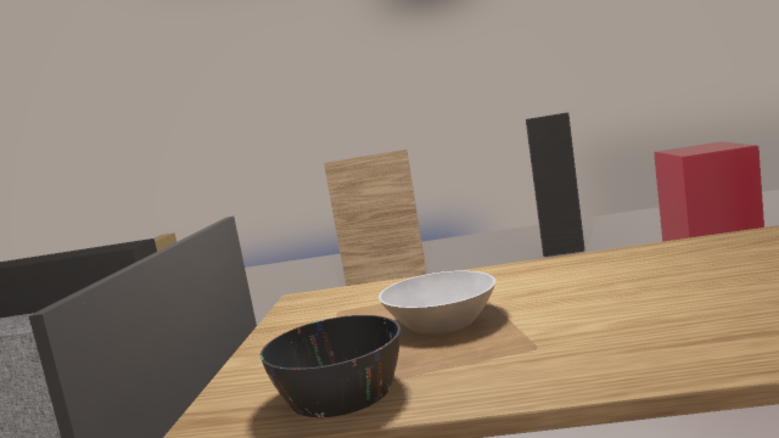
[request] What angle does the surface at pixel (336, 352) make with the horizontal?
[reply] 69 degrees
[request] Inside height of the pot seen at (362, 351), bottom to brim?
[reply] 8.5 centimeters
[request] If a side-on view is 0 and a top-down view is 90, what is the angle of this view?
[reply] 9 degrees
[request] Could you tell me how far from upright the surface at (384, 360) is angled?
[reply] 14 degrees
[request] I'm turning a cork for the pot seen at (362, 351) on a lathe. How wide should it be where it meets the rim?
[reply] 21.1 centimeters
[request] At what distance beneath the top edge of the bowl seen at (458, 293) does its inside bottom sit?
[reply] 6.3 centimeters
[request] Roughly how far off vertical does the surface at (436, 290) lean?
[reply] 36 degrees
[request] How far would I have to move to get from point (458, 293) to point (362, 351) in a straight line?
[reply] 31.2 centimeters
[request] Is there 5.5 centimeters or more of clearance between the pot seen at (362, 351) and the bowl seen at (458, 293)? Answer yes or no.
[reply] yes
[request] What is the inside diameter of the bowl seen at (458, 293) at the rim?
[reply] 22.1 centimeters
